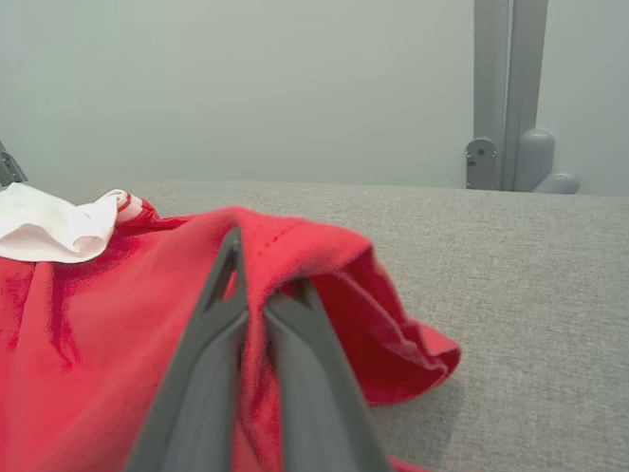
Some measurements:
Query: Judge whether the spot at pixel 429,414 lies more than 0.48 m away from the camera. True or false?
Result: false
Query: How much distance separates the camera from the spot at pixel 43,7? Answer in a sentence.
Result: It's about 0.682 m away.
Query: Compute the depth of the spot at pixel 613,318 in camera coordinates. Tell me briefly.
Result: 0.246 m from the camera.
Query: Say the depth of the spot at pixel 251,149. Tell me briefly.
Result: Maybe 0.753 m.
